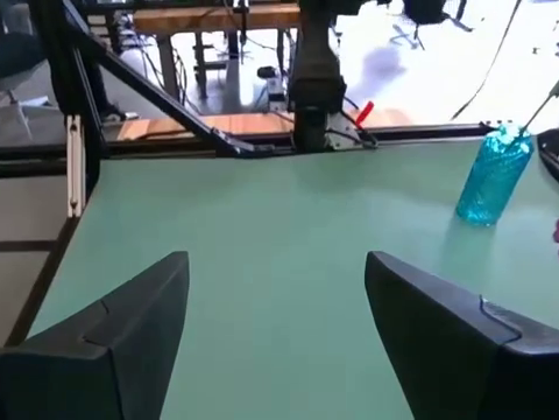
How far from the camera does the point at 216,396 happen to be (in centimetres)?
34.4

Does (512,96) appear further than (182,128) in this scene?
Yes

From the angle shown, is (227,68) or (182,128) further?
(227,68)

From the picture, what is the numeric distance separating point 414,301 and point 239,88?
2792 millimetres

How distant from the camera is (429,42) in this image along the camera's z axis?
3618 mm

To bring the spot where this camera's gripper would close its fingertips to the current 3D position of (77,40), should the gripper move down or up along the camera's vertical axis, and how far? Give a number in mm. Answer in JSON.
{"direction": "up", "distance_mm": 248}

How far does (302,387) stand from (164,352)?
307 millimetres

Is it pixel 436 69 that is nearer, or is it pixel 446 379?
pixel 446 379

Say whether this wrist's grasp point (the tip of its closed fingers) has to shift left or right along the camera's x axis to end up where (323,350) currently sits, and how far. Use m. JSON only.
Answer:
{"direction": "right", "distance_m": 0.041}

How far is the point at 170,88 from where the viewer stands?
64.97 inches

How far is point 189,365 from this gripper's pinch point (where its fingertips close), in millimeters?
302

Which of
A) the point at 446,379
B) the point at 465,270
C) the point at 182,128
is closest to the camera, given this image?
the point at 446,379

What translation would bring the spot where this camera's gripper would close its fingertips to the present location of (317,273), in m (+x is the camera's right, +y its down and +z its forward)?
(0.042, 0.058, 0.350)

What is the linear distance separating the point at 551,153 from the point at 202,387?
0.654 metres

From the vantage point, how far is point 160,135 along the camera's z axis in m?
0.678

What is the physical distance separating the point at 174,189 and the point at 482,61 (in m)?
3.474

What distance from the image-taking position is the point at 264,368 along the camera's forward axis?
367 mm

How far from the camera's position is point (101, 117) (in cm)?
61.2

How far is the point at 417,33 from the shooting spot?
12.510ft

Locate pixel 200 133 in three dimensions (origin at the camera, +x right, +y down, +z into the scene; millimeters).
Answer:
(-129, -124, 608)

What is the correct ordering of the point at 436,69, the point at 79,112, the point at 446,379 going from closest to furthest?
1. the point at 446,379
2. the point at 79,112
3. the point at 436,69

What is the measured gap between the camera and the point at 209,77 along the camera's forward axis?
112.80 inches

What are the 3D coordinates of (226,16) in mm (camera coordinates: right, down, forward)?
(-208, -752, 1454)

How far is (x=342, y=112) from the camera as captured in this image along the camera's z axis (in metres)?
0.659

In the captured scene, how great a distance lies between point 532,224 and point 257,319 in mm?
396

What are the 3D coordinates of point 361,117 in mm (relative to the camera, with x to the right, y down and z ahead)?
(151, -172, 715)

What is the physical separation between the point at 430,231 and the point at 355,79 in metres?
2.721
